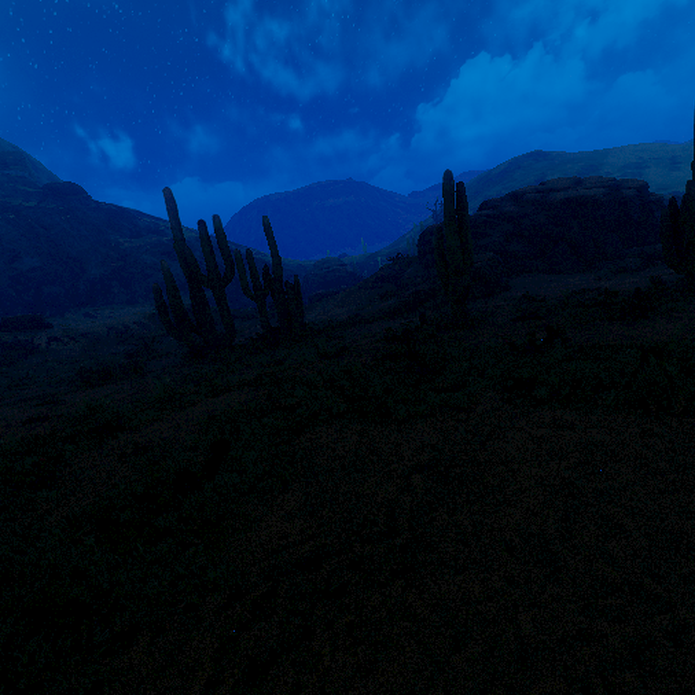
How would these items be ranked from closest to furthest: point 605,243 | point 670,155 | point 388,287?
1. point 605,243
2. point 388,287
3. point 670,155

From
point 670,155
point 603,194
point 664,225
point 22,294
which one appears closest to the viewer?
point 664,225

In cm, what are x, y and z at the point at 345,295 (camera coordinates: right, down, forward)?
(-9, -302, 2625)

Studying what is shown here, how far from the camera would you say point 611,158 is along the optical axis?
235 feet

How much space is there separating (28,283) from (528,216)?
3950cm

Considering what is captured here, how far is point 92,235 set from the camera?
46.8 metres

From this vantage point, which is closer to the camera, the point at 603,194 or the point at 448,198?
the point at 448,198

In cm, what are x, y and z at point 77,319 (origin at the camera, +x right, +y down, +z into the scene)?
(-2133, -218, 3571)

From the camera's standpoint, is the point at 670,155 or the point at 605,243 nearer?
the point at 605,243

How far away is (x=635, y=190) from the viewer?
72.1 feet

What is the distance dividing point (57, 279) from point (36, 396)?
3294 centimetres

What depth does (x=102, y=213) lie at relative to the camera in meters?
52.2

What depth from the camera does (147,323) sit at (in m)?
27.6

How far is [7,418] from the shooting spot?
9.17m

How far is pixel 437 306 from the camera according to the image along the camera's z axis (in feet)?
52.1

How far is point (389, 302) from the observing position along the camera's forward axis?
1784cm

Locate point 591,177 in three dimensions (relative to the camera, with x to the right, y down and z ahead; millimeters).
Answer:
(13801, -9558, 25015)

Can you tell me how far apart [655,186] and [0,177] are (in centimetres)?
8401

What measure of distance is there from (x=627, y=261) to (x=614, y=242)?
2.40 m

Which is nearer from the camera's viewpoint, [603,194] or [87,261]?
[603,194]

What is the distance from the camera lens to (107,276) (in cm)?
4179

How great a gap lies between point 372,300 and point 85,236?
3710cm

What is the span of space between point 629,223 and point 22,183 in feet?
215
